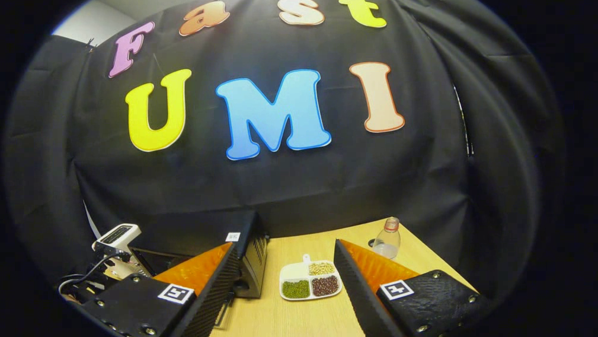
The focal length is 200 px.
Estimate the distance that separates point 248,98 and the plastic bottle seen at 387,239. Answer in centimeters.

55.0 centimetres.

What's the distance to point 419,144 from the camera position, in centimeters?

58.4 centimetres.

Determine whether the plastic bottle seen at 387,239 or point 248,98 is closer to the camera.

The plastic bottle seen at 387,239.

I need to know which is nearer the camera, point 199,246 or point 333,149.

Point 199,246.

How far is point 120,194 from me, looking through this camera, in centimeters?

48.6 centimetres.

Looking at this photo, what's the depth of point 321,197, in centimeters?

61.8 centimetres.

